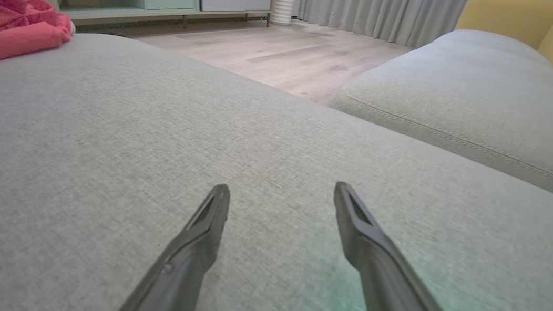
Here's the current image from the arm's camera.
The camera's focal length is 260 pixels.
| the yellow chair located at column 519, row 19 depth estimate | 1.832 m |
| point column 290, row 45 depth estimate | 2.258 m |
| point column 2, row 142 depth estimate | 0.147 m |
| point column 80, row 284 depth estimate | 0.086 m |
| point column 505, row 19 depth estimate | 1.891 m |
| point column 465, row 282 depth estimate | 0.103 m |
